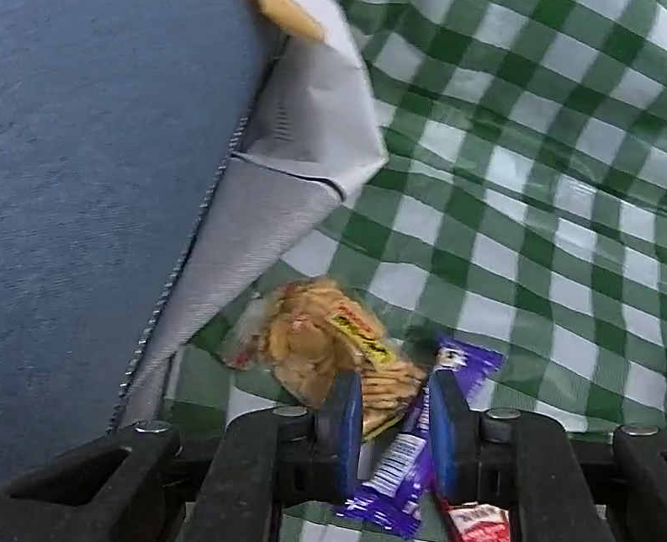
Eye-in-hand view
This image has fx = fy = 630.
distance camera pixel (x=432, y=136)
about 48.6 centimetres
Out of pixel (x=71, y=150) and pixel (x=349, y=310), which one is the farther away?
pixel (x=349, y=310)
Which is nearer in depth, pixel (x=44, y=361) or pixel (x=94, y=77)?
pixel (x=44, y=361)
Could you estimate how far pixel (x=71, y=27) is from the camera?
about 20.9 centimetres
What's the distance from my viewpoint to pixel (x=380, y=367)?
about 29.4 centimetres
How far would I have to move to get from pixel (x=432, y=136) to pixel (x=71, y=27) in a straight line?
about 33.1 centimetres
